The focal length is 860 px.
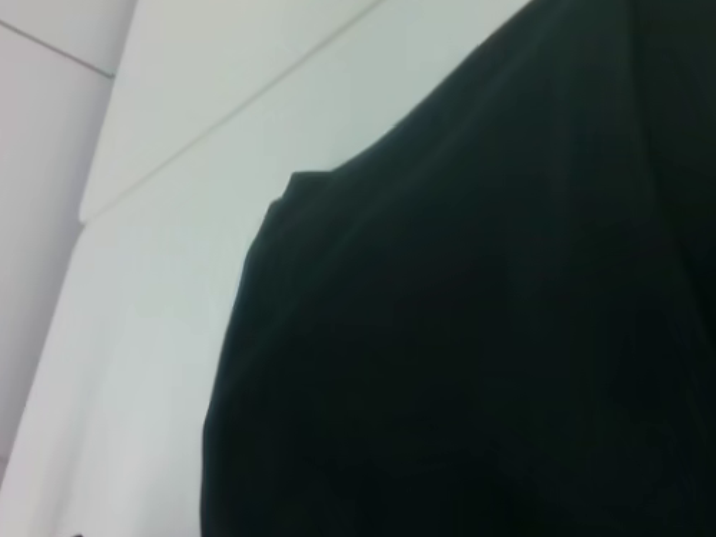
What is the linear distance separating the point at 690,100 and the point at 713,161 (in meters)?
0.023

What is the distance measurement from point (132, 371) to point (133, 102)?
1.099ft

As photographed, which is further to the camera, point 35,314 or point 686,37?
point 35,314

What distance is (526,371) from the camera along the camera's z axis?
26.9 centimetres

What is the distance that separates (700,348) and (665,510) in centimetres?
4.2

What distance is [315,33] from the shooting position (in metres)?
0.530

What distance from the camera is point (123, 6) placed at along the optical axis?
984mm

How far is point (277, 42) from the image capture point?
57.6 centimetres

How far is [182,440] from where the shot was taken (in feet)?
1.559

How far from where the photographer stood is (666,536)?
0.214m

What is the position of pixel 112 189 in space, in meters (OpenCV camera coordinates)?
(-0.215, -0.069, 0.779)

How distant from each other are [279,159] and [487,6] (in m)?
0.168

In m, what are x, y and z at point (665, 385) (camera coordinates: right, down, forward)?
(0.082, 0.031, 0.228)

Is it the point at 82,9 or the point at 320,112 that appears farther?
the point at 82,9

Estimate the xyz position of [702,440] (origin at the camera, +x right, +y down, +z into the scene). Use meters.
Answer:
(0.086, 0.043, 0.214)

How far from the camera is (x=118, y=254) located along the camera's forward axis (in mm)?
702

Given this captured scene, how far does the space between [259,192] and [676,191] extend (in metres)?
0.306

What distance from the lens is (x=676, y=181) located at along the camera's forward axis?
0.247 metres

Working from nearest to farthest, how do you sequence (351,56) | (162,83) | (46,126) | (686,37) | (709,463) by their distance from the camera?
(709,463) < (686,37) < (351,56) < (162,83) < (46,126)

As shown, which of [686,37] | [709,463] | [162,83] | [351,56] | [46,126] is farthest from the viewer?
[46,126]

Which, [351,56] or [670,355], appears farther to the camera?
[351,56]

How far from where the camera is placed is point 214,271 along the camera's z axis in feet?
1.730

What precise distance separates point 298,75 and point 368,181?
0.592 feet
